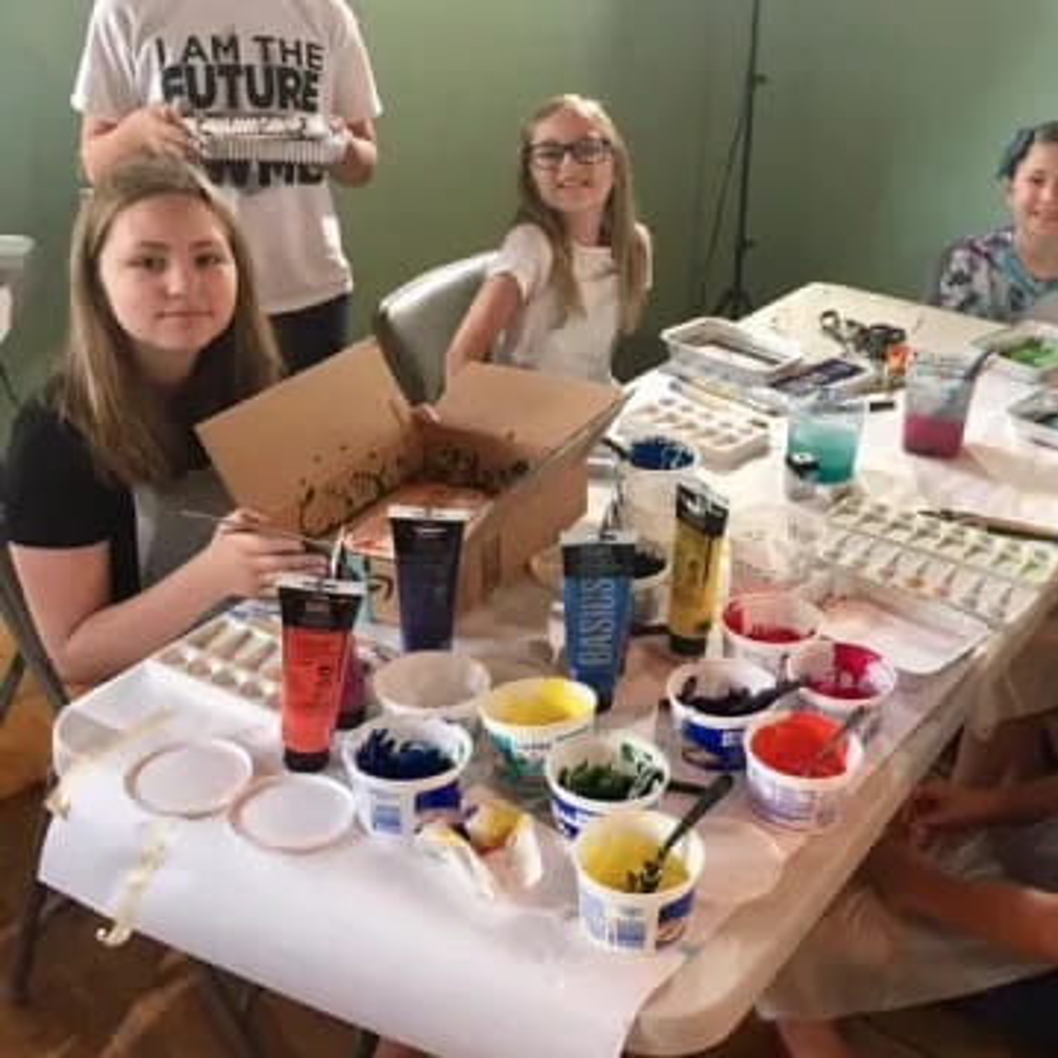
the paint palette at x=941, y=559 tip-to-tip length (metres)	0.25
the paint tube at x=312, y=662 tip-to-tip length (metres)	0.16
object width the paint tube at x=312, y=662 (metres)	0.05
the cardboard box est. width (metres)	0.41
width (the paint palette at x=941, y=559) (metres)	0.09
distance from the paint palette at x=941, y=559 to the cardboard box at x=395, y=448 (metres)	0.61
